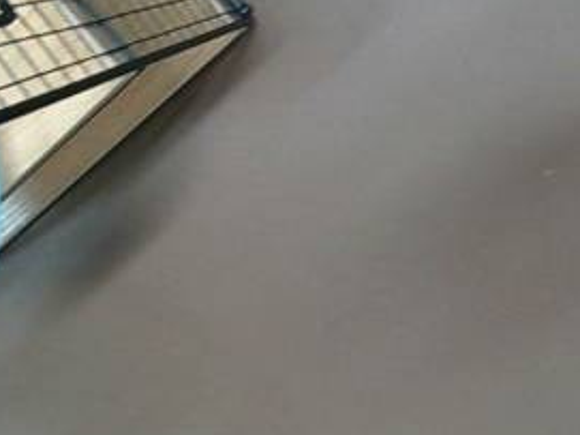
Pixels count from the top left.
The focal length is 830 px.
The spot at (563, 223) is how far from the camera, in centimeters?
Roughly 46.3 cm.

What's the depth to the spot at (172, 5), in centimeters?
Around 40.4 cm.

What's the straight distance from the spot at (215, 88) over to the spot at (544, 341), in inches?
It's about 9.8 in.

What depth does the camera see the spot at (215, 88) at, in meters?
Somewhere near 0.494 m.

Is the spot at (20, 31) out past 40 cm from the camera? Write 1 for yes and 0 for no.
0

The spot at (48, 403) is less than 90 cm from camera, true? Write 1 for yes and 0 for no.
1

